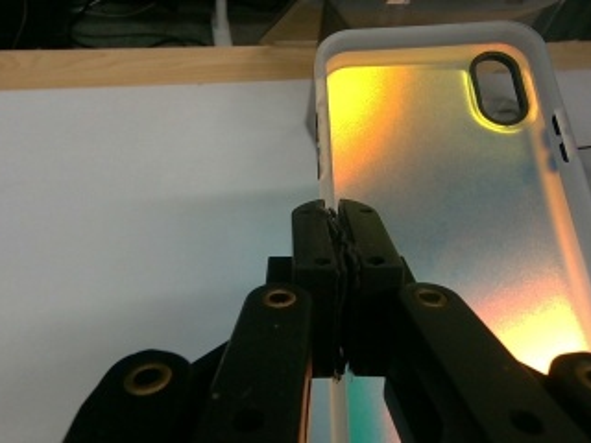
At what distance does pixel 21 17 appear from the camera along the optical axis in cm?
114.3

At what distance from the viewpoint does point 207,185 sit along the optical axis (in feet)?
0.885

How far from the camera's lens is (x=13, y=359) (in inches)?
7.34

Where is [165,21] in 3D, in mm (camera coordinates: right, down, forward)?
(-529, -813, 1617)

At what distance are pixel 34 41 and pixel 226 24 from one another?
27.05 inches

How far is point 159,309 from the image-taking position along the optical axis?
0.211 m

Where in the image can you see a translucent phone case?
[446,185]

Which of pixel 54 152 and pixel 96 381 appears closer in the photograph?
pixel 96 381

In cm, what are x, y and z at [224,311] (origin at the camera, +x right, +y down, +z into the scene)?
(-3.8, 4.8, 21.5)

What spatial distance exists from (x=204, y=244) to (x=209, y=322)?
0.050 meters

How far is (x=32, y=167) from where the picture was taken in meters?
0.262

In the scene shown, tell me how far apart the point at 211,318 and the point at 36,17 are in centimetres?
149.1

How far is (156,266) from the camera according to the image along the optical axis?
0.227 m

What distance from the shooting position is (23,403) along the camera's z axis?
175 millimetres

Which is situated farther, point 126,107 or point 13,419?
point 126,107

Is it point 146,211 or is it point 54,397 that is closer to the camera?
point 54,397

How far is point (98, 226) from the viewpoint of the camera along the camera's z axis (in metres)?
0.239

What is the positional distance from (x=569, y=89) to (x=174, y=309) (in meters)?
0.352
